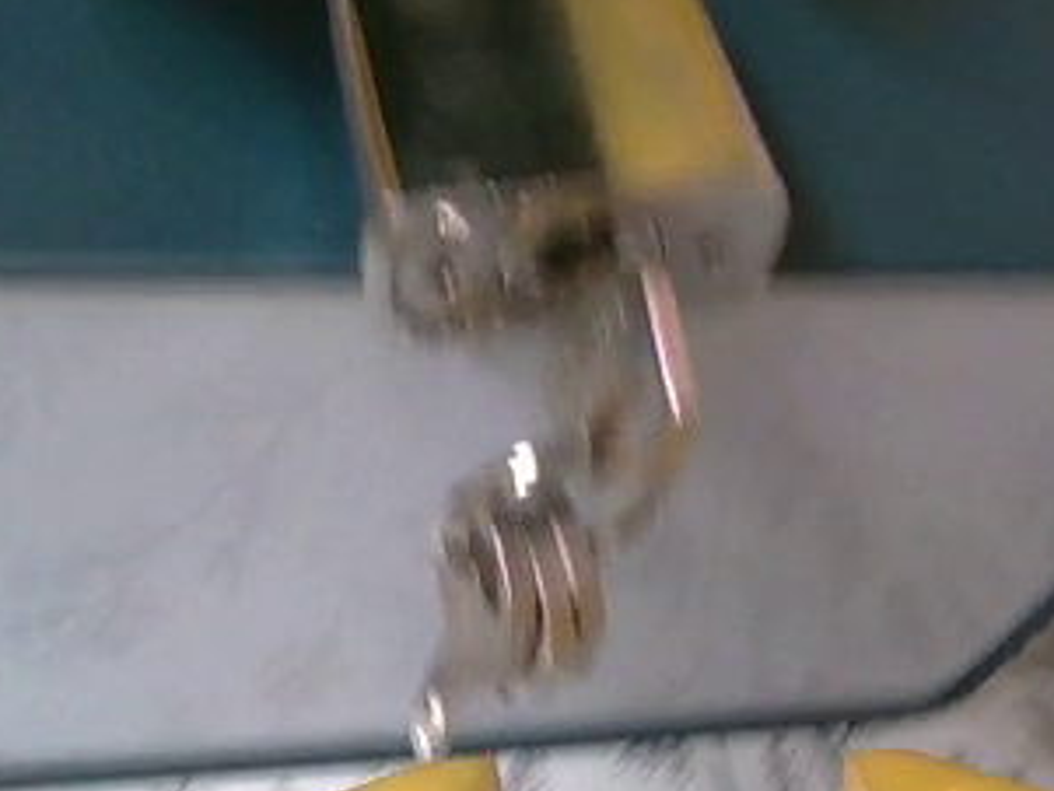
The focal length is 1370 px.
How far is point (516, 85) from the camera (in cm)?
9.6
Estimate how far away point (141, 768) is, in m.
0.192
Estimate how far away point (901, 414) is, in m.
0.135
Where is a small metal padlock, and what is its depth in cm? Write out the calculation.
Location: (565, 169)
Endpoints: (367, 233), (781, 185)
Size in pixels = sqrt((781 - 367)^2 + (233 - 185)^2) = 417 px
Actual size ≈ 2.9 cm
Distance from the camera = focal length * actual size / size in pixels = 1370 * 2.9 / 417 = 9.5 cm
